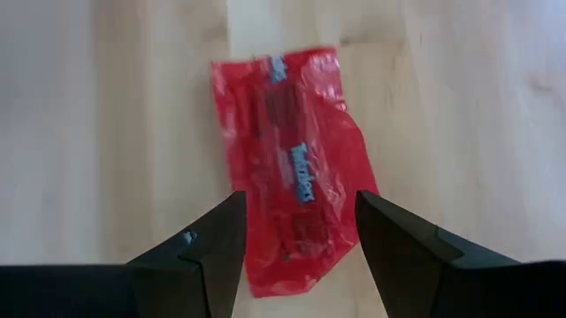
> Estimate how far from the lens the flat red candy packet @ 292,168 is. Roughly is fine.
13 cm
> Is the gap between the camera and the spot at pixel 220,140 smaller than 20 cm? (yes/no)
yes
> what is distance between the flat red candy packet @ 292,168 and the spot at pixel 296,14
Roughly is fine.
8 cm
> How far does the spot at pixel 296,14 lie from the point of view of this shot? Roughly is fine.
15 cm
> How far away from the viewer does the spot at pixel 73,151 sit? Roughly is fine.
15 cm
> Tell me how far into the scene the spot at pixel 331,191 sits, measured from the camera. Roughly is fine.
13 cm
> How far is the spot at pixel 59,201 from me, looking through this camera? Roughly is fine.
14 cm
> What's the distance to the spot at pixel 325,20 from the camera position? Roughly is fine.
15 cm
